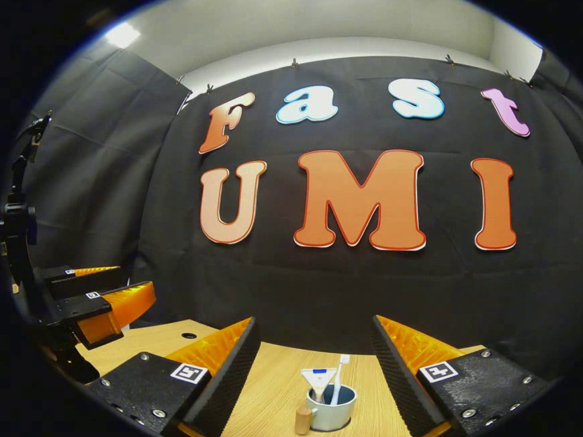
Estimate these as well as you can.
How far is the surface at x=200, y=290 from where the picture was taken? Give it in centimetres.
About 73.0 centimetres

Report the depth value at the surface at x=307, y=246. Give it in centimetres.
About 59.3 centimetres

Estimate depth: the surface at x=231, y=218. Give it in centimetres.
About 71.7 centimetres

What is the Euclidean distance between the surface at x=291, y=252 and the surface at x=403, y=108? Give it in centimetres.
About 64.4 centimetres

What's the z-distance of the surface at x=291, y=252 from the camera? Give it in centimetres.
About 61.2 centimetres

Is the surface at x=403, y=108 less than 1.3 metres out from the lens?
Yes

